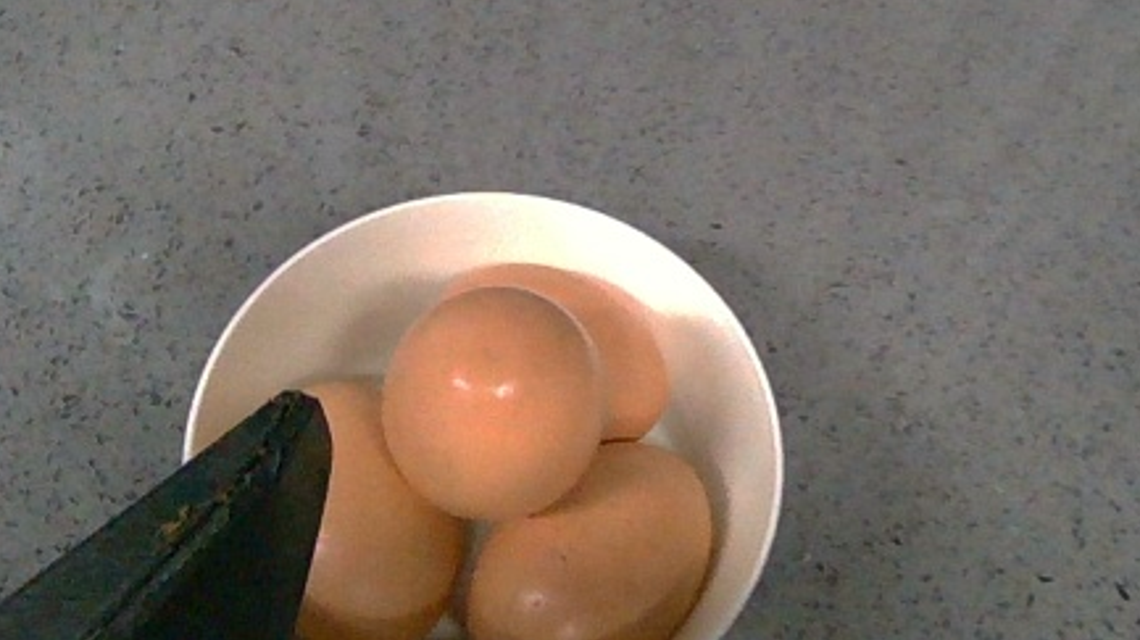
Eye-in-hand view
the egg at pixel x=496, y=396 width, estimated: 0.039 meters
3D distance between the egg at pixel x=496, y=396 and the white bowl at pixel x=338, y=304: 0.069 meters
